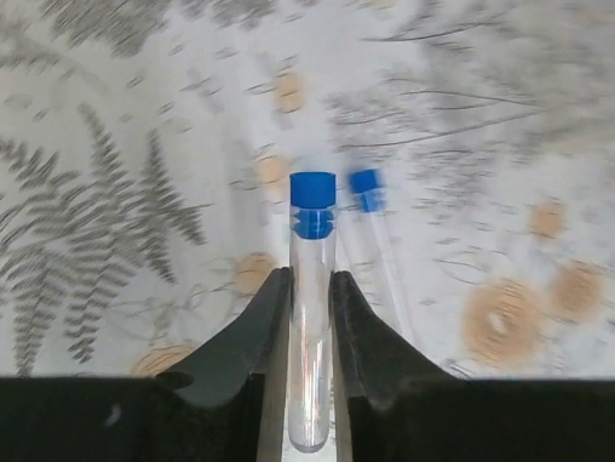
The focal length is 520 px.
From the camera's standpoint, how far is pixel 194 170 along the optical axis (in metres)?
0.212

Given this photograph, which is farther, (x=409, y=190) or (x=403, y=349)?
(x=409, y=190)

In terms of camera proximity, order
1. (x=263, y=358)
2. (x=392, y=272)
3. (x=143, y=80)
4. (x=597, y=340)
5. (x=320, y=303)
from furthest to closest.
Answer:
1. (x=597, y=340)
2. (x=392, y=272)
3. (x=143, y=80)
4. (x=320, y=303)
5. (x=263, y=358)

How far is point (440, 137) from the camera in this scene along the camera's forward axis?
0.231 m

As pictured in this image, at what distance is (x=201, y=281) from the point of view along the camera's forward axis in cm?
21.3

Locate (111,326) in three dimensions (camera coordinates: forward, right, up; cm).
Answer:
(20.8, -7.7, -3.8)

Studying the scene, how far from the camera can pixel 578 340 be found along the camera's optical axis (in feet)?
0.812

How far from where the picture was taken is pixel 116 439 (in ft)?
0.104

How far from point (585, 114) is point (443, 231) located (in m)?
0.093

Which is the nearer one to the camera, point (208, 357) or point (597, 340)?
point (208, 357)

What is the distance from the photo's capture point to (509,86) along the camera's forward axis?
23.7cm

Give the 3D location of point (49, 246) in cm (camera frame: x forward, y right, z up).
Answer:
(20.2, -9.9, -0.6)

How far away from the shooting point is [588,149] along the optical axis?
0.246 metres

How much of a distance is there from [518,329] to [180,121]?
0.177 m

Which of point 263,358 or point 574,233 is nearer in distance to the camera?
point 263,358

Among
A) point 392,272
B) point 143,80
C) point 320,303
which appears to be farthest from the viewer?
point 392,272

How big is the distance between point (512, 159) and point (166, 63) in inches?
6.25

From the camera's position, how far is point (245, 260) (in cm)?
21.7

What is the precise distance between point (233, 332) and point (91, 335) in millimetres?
132

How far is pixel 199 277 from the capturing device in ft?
0.700

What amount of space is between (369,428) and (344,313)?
61 mm

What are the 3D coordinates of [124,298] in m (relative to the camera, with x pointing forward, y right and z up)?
(0.208, -0.072, -0.027)

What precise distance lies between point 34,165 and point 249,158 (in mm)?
82
